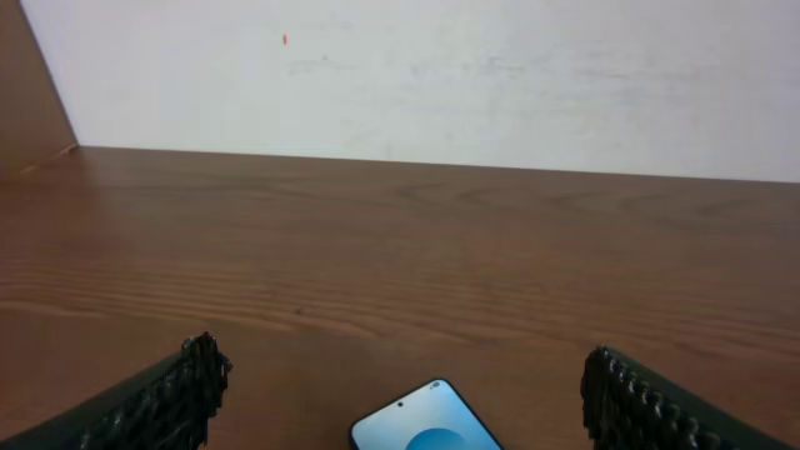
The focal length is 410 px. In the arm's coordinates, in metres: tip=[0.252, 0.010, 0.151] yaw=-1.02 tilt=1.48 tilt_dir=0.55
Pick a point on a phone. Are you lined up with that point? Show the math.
Phone: pixel (425, 423)
Spot straight below the gripper: below the image
Offset right in the image: about 0.020 m
Offset up in the image: about 0.088 m
Image right, in the arm's axes = (cos(yaw), sin(yaw)) = (cos(-1.02), sin(-1.02)) = (0.523, -0.852)
Image up, in the arm's axes = (-sin(yaw), cos(yaw)) = (0.852, 0.523)
Move = offset right * image right + offset up * image up = 0.020 * (0.523, -0.852) + 0.088 * (0.852, 0.523) = (0.085, 0.029) m
Goal = tip + move = (0.252, 0.010) + (0.085, 0.029) = (0.337, 0.039) m
Distance to move = sqrt(0.085^2 + 0.029^2) = 0.090 m
Lined up (within 0.02 m)? 0.090 >= 0.02, so no
